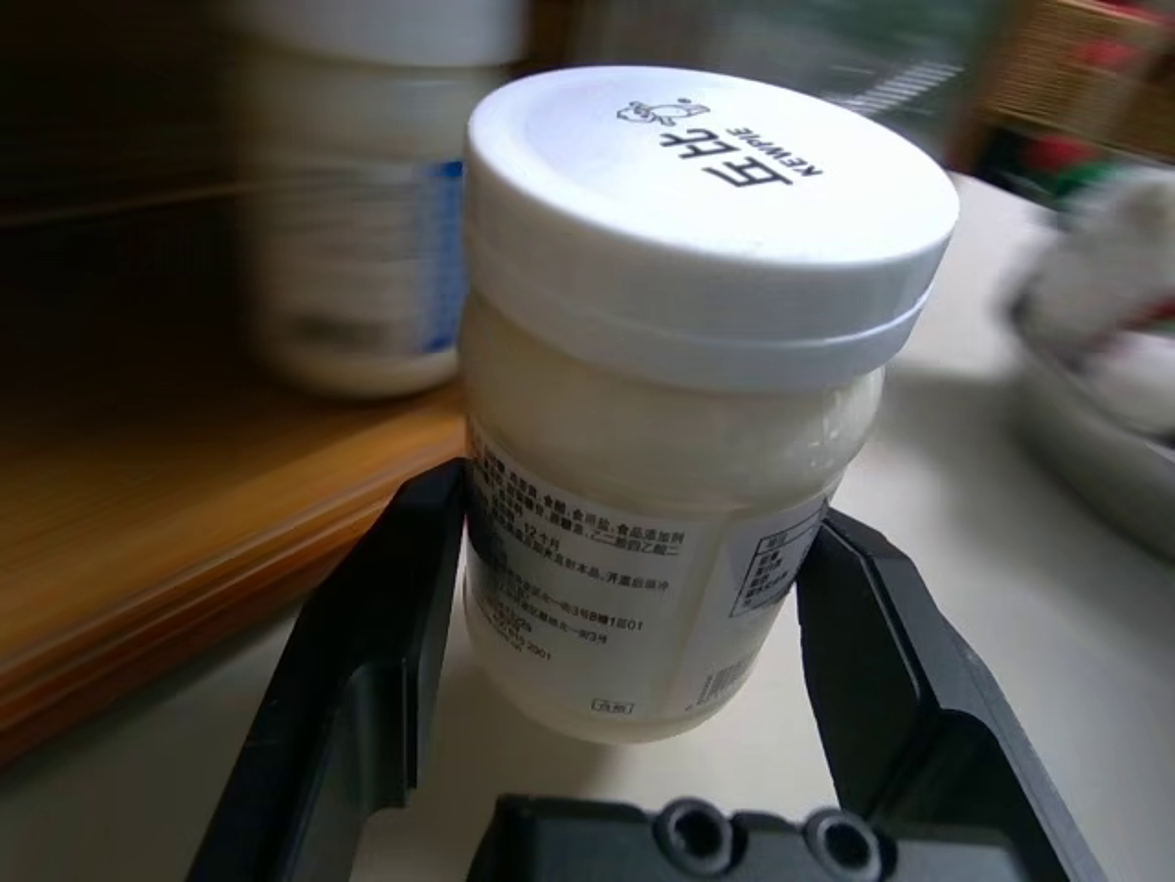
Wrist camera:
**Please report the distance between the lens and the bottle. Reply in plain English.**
The bottle sits about 7.0 centimetres away.

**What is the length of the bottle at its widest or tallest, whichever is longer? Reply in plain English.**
It comes to about 9.0 centimetres.

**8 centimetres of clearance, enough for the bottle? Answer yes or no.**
yes

